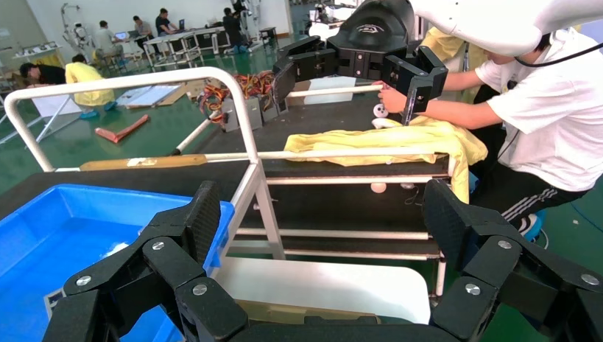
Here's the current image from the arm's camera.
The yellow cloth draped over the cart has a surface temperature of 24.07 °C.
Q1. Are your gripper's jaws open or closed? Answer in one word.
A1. Open

Q2. I want the one farther from the camera, the point at (x=147, y=102) or the point at (x=224, y=158).
A2. point at (x=147, y=102)

Q3. Give me the range from the camera to the blue bin seen at (x=34, y=206). Answer in m. Digits only.
A3. 0.55

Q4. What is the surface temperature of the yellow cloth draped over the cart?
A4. The yellow cloth's surface temperature is 24.07 °C.

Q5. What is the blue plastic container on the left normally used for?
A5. It is normally used for holding or carrying items.

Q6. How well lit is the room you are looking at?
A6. Brightly lit

